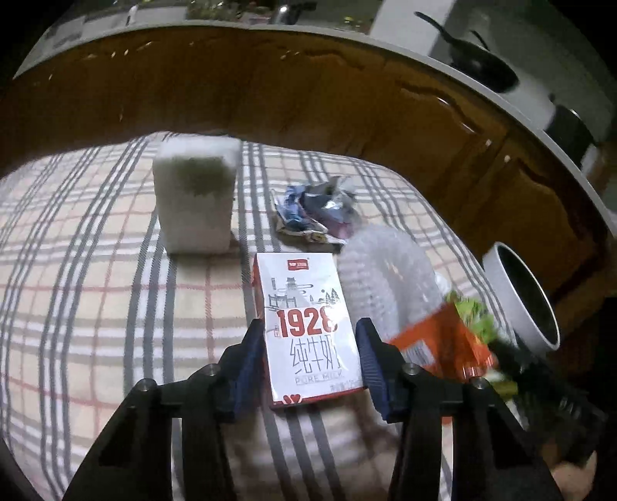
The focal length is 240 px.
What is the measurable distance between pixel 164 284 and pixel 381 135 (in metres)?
0.756

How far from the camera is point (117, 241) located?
6.14 inches

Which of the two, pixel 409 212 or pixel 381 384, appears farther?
pixel 409 212

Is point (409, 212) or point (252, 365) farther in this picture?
point (409, 212)

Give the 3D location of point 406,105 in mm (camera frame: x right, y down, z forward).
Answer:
(286, -472, 567)

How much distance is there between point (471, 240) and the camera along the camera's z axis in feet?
1.993

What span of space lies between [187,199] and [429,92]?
2.331 feet

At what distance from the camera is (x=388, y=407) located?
0.214 feet

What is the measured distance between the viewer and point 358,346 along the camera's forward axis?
4.44 inches

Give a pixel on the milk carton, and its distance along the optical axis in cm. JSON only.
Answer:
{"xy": [308, 328], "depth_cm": 11.2}

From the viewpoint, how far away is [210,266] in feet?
0.570

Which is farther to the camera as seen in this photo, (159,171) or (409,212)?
(409,212)

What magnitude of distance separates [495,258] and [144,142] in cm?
55.2

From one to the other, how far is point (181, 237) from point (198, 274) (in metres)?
0.031

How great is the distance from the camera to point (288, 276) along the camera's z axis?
4.93 inches

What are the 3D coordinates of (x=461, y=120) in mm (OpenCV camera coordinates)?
(411, -386, 476)

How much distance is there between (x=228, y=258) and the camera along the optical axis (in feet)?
0.601

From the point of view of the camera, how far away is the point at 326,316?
0.117m
